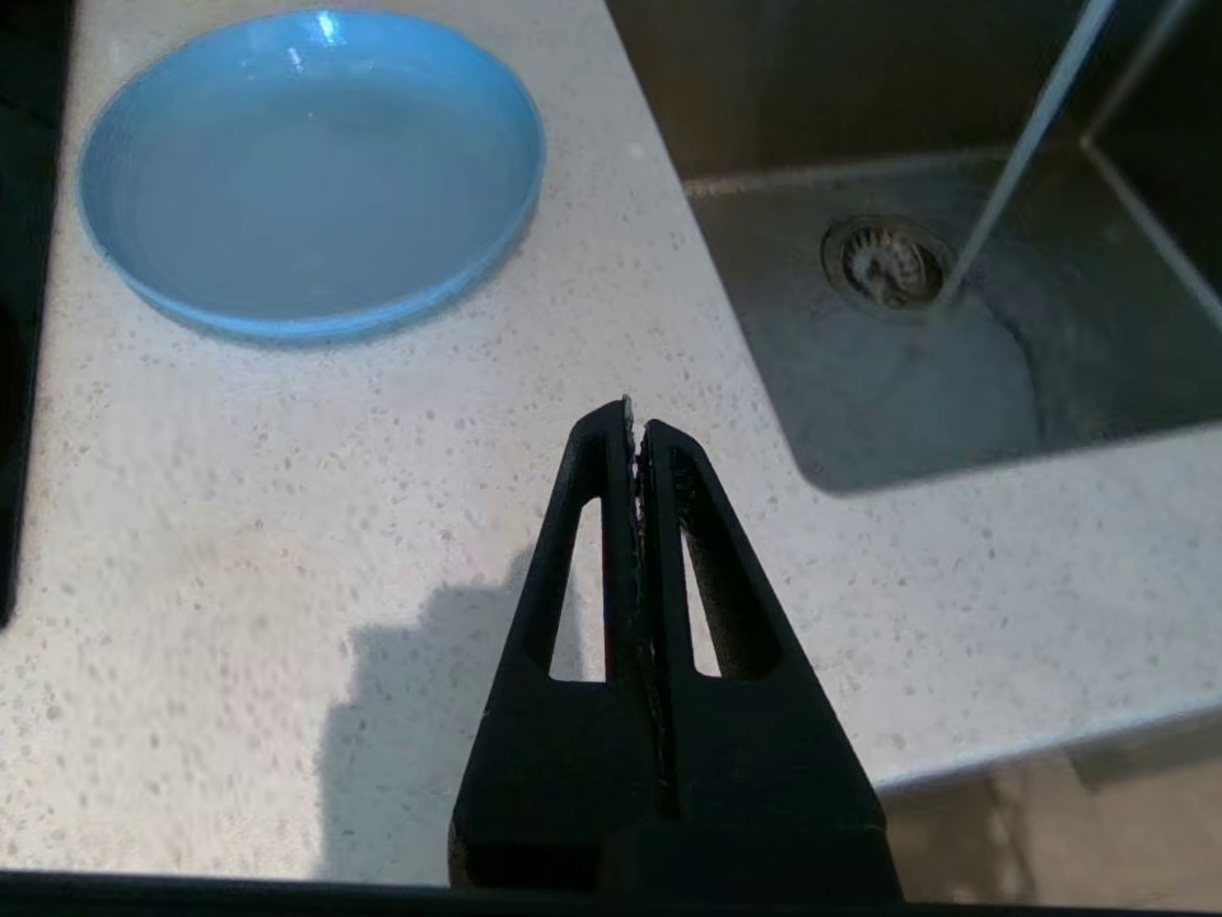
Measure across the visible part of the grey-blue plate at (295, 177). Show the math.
True size ~ 19.7 cm
Endpoints: (80, 208), (543, 142)
Size in the image = sqrt((543 - 80)**2 + (208 - 142)**2) = 468 px
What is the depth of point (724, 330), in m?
0.353
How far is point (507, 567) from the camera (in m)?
0.293
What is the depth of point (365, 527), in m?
0.298
